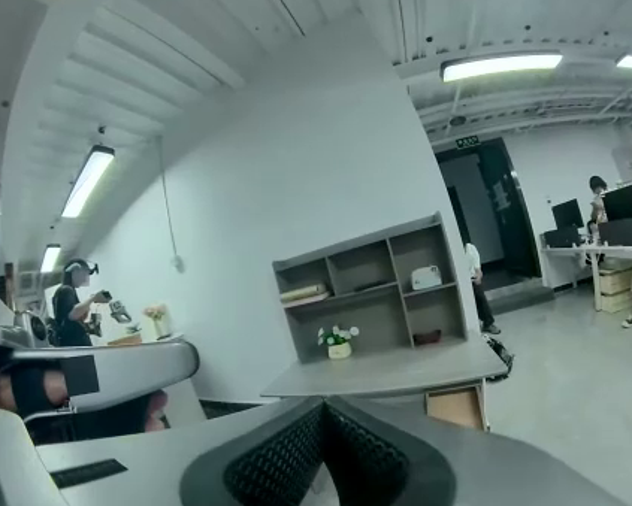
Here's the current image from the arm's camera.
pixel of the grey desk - x=393, y=372
